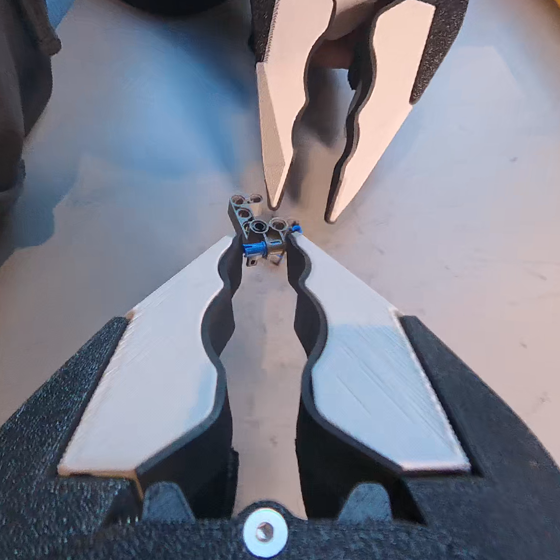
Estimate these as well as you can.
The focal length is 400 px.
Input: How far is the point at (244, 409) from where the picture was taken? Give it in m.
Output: Roughly 0.174 m from the viewpoint.
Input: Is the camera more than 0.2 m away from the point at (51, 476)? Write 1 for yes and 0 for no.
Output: 0
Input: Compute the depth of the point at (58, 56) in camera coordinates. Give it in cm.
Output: Maybe 25.4 cm.
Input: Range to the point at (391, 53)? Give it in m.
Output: Its depth is about 0.177 m.
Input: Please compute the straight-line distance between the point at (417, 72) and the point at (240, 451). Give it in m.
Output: About 0.184 m.
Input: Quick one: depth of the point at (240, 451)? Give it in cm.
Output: About 16.6 cm.
